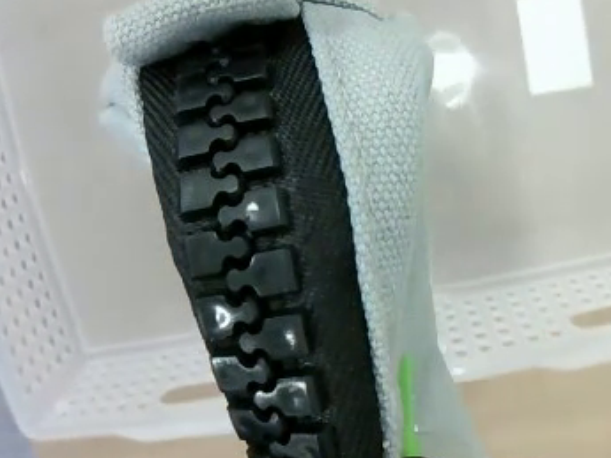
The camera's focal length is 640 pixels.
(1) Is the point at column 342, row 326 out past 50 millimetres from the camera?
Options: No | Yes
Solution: Yes
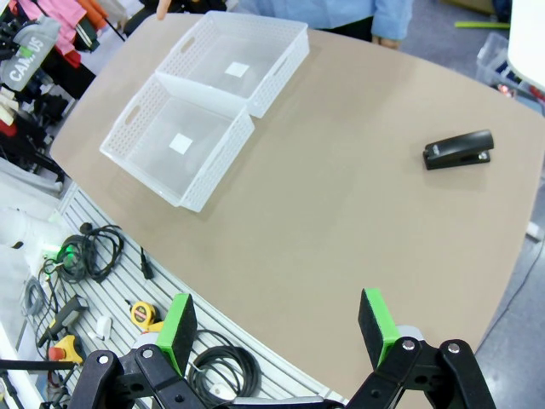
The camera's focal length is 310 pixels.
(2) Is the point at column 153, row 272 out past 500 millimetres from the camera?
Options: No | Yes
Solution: Yes
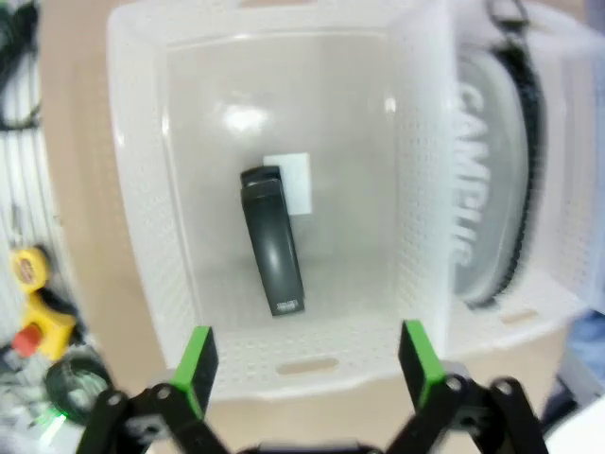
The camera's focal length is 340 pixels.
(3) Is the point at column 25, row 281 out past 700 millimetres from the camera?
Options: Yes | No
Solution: No
